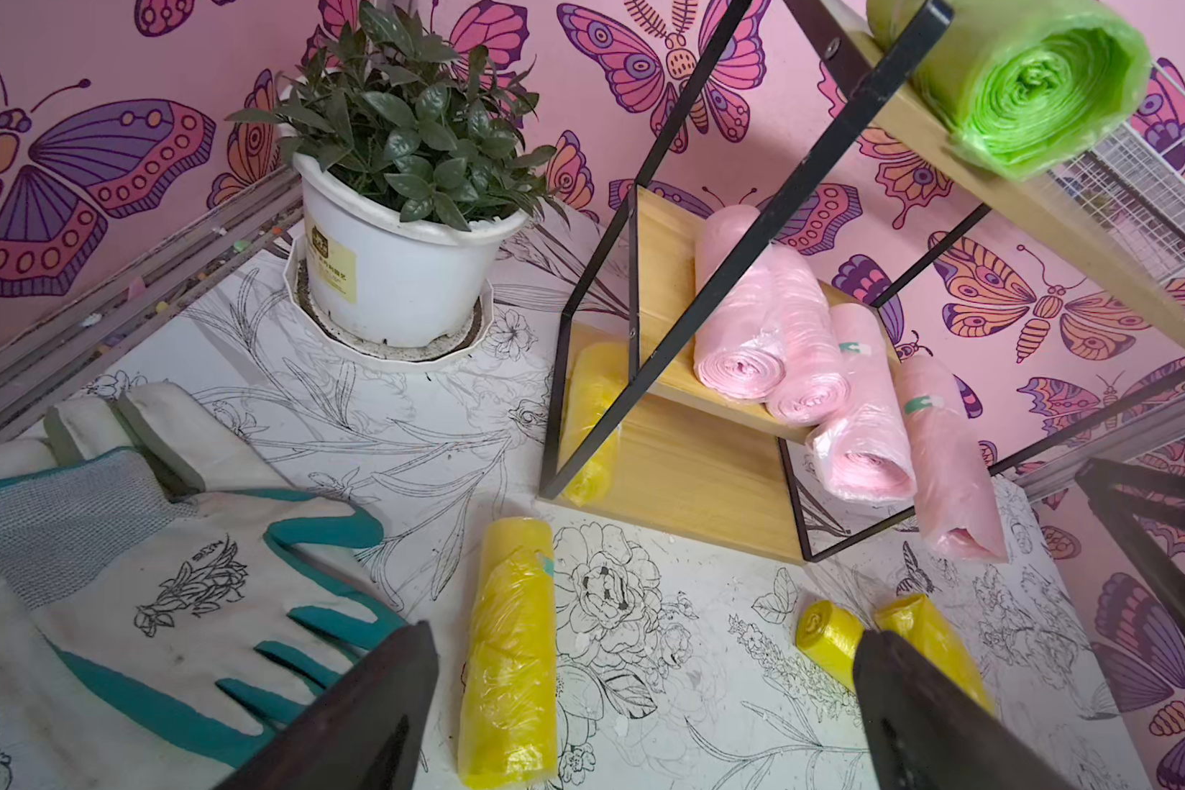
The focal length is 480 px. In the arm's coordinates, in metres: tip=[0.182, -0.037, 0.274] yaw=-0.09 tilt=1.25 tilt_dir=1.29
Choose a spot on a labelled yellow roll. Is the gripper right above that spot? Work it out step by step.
Labelled yellow roll: pixel (827, 628)
Going straight down, the gripper lands at: (409, 775)
Gap right in the image ≈ 0.306 m
Gap up in the image ≈ 0.104 m
Image right, in the arm's axes = (cos(yaw), sin(yaw)) = (cos(-0.09), sin(-0.09)) = (0.996, -0.090)
Image up, in the arm's axes = (-sin(yaw), cos(yaw)) = (0.090, 0.996)
Move = gap right × image right + gap up × image up = 0.306 × (0.996, -0.090) + 0.104 × (0.090, 0.996) = (0.314, 0.076) m
Goal = tip + move = (0.182, -0.037) + (0.314, 0.076) = (0.496, 0.039) m
Distance to move = √(0.314² + 0.076²) = 0.323 m
Lined up (within 0.02 m)? 0.323 ≥ 0.02, so no
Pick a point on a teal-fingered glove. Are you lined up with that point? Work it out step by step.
Teal-fingered glove: pixel (185, 616)
Going straight down, the gripper lands at: (409, 775)
Gap right in the image ≈ -0.127 m
Gap up in the image ≈ 0.053 m
Image right, in the arm's axes = (cos(yaw), sin(yaw)) = (cos(-0.09), sin(-0.09)) = (0.996, -0.090)
Image up, in the arm's axes = (-sin(yaw), cos(yaw)) = (0.090, 0.996)
Move = gap right × image right + gap up × image up = -0.127 × (0.996, -0.090) + 0.053 × (0.090, 0.996) = (-0.122, 0.064) m
Goal = tip + move = (0.182, -0.037) + (-0.122, 0.064) = (0.060, 0.027) m
Distance to move = √((-0.122)² + 0.064²) = 0.138 m
Lined up (within 0.02 m)? 0.138 ≥ 0.02, so no
